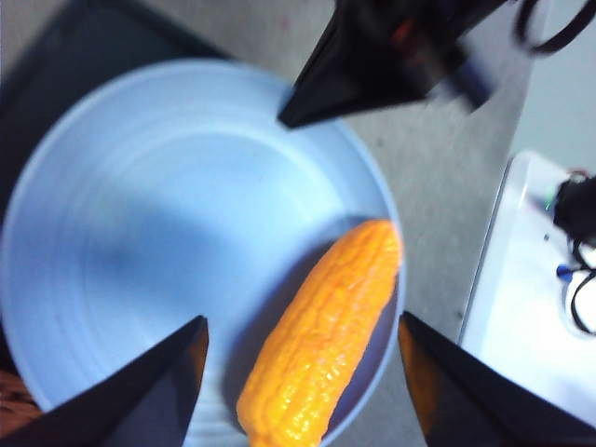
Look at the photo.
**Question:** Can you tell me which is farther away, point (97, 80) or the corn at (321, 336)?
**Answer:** point (97, 80)

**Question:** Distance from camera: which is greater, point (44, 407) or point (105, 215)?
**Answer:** point (105, 215)

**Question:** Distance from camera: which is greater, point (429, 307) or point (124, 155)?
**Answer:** point (429, 307)

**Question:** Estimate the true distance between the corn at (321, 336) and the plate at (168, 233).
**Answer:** approximately 0.10 metres

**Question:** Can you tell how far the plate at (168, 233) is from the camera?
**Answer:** approximately 0.24 metres

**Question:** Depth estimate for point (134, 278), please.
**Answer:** approximately 0.23 metres

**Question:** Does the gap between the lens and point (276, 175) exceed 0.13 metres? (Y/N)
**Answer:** Y

